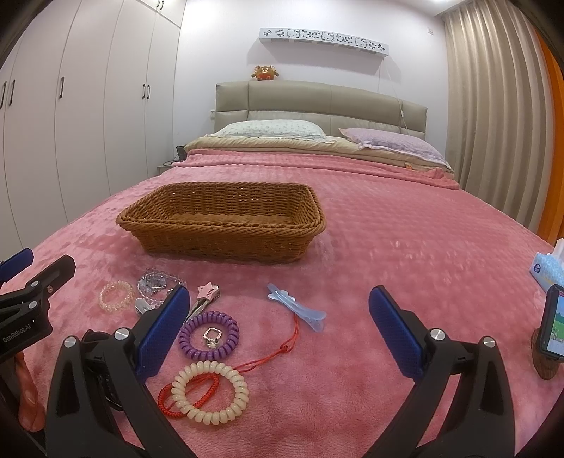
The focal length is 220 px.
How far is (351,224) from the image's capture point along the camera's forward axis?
0.393m

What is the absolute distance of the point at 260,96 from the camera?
151.3 centimetres

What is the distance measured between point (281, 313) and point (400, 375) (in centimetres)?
12.6

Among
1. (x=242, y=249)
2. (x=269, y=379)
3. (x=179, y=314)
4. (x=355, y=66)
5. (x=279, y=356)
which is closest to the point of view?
(x=179, y=314)

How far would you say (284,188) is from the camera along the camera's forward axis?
0.393 m

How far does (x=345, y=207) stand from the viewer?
483 mm

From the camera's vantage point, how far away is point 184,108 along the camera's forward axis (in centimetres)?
171.5

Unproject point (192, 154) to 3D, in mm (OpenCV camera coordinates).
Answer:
(-507, -428, 1122)

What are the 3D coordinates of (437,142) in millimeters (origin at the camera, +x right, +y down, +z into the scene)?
(1652, -919, 1715)

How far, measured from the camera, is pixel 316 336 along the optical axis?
174 mm

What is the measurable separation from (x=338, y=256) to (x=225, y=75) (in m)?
2.029

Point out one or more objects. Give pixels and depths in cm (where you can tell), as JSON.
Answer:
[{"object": "cream coil band", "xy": [210, 395]}, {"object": "pink blanket", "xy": [405, 226], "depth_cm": 40.3}, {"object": "star clip", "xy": [209, 292], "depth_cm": 20.5}, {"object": "red cord", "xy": [275, 354]}, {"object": "empty wicker basket", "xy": [226, 243], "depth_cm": 25.5}, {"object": "blue clip", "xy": [296, 307], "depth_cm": 20.0}]

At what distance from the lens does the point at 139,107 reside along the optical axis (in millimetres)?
1222

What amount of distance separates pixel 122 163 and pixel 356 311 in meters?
1.652

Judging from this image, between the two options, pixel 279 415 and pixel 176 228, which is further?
pixel 176 228

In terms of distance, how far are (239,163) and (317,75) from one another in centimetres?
133.8

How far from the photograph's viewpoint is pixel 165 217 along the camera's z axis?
362 mm

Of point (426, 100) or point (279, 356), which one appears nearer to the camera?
point (279, 356)
